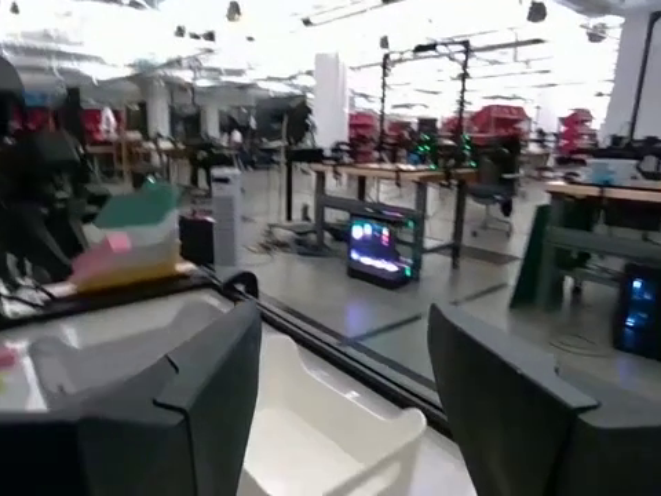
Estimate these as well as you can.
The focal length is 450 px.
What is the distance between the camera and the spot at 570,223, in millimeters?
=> approx. 3051 millimeters
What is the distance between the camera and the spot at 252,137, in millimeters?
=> approx. 4808 millimeters
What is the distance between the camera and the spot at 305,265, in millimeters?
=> approx. 3924 millimeters
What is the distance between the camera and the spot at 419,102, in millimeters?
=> approx. 4774 millimeters
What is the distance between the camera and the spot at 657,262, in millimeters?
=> approx. 2568 millimeters
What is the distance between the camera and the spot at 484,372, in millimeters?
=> approx. 80 millimeters
